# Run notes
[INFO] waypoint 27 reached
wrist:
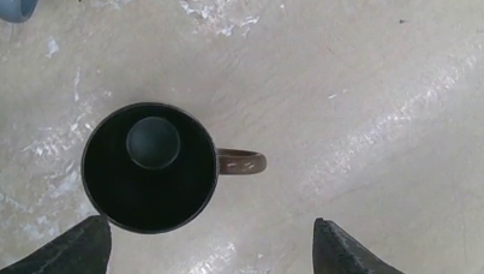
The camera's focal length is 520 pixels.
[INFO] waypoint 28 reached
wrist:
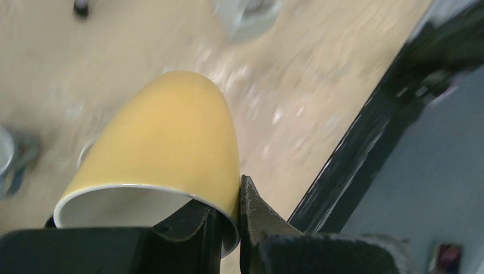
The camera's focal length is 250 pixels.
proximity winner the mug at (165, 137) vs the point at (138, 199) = the mug at (165, 137)
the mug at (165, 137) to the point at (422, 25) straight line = 653 mm
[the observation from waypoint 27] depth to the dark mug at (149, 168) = 271 mm
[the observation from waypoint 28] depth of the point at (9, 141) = 296 mm
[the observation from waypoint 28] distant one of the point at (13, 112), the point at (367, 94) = the point at (367, 94)
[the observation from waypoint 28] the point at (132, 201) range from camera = 150 mm
